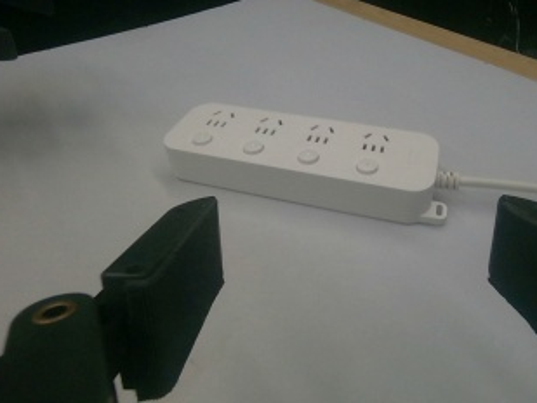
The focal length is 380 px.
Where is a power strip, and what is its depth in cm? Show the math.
Pixel: (348, 167)
Endpoints: (165, 137), (434, 182)
Apparent size = √((434 - 165)² + (182 - 137)²) = 273 px
True size ≈ 19.9 cm
Distance from the camera = focal length × true size / apparent size = 380 × 19.9 / 273 = 27.7 cm
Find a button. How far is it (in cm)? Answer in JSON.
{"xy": [310, 155], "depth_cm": 26.5}
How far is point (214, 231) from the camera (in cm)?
9.3
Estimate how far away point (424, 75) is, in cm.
41.6
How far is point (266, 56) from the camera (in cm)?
46.4
